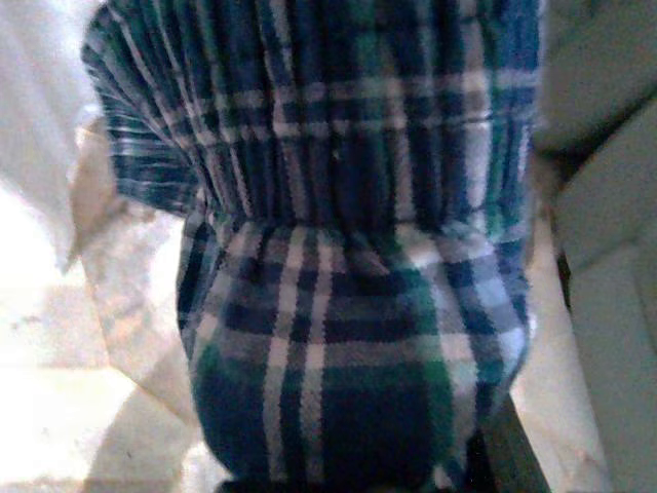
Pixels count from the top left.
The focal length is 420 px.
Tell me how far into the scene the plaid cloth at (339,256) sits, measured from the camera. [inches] 2.6 inches
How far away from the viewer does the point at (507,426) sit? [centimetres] 6.8 centimetres
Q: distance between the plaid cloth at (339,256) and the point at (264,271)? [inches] 0.5 inches
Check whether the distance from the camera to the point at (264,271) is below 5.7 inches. Yes
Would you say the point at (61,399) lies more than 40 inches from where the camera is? No
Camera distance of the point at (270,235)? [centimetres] 7.0 centimetres
